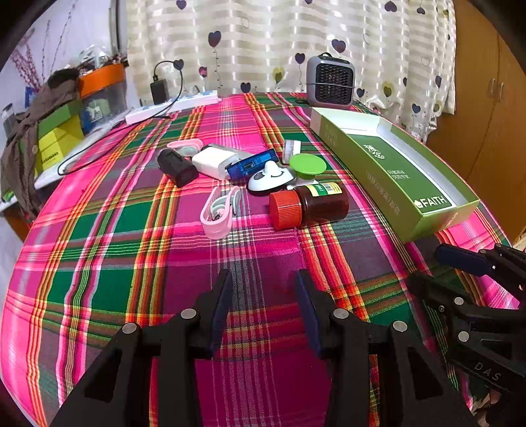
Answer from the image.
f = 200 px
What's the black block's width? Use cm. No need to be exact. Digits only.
3

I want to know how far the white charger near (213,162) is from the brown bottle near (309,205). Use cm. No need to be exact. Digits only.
11

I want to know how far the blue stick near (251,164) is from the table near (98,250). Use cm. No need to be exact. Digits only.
17

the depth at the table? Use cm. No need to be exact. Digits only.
14

